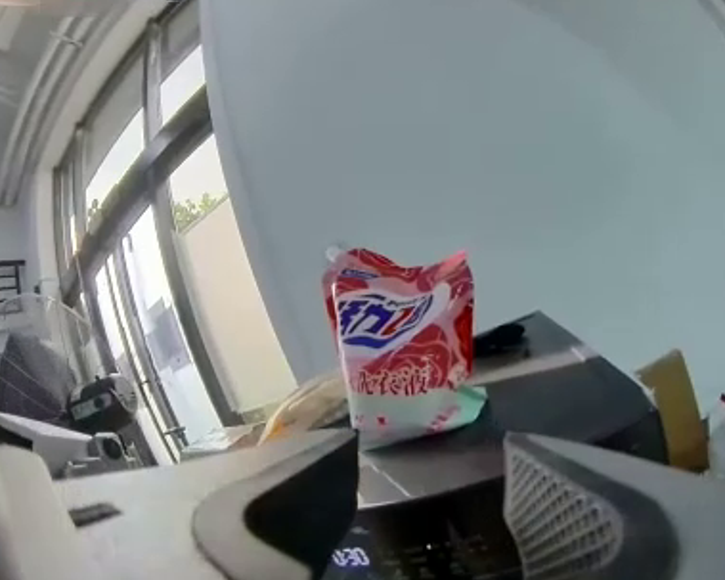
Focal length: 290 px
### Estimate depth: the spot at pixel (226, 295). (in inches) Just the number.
67.7

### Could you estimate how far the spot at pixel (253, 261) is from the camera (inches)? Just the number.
46.6

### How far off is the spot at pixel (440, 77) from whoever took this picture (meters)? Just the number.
0.844

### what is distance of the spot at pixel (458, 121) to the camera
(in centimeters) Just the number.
83.6

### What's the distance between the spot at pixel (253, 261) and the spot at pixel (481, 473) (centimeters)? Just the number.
116.1

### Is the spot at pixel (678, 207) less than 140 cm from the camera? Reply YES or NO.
YES

